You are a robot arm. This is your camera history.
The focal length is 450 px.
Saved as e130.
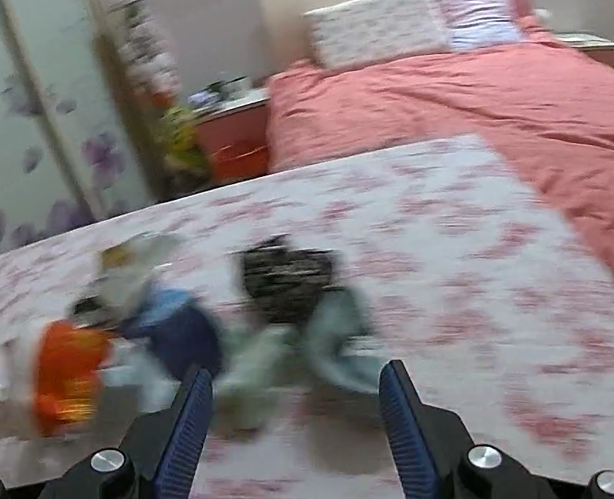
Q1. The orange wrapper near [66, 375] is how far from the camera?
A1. 25.1 cm

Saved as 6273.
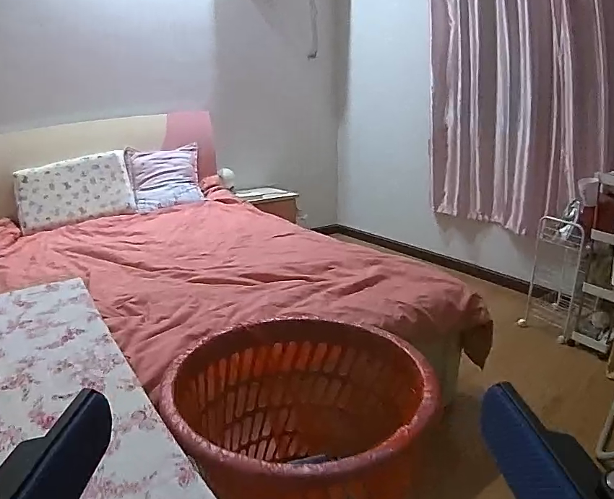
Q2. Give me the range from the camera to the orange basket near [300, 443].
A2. 56.4 cm

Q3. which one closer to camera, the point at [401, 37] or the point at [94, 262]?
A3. the point at [94, 262]

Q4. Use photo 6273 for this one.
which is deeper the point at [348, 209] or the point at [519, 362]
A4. the point at [348, 209]

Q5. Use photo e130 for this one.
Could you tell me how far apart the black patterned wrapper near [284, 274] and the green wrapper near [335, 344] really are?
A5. 6.7 cm

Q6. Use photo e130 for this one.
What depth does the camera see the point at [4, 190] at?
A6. 124.9 cm

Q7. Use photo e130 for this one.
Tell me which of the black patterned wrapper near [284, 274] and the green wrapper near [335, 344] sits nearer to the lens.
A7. the green wrapper

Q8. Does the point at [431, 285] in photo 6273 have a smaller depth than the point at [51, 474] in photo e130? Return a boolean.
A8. false

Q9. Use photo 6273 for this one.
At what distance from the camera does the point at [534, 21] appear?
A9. 190.8 cm

